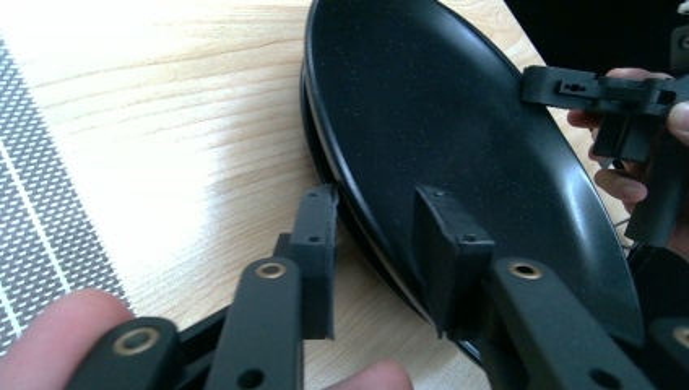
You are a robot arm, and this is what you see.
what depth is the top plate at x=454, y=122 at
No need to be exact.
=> About 217 mm.
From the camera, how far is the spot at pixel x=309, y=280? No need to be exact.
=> About 76 mm.
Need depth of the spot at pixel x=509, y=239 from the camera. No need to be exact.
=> About 195 mm.
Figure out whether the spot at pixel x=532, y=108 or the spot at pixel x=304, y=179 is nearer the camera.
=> The spot at pixel x=304, y=179.
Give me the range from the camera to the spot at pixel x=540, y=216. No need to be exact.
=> About 216 mm.
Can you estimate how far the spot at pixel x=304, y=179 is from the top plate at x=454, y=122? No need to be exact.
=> About 107 mm.
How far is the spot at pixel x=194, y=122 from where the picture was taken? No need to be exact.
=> About 147 mm.
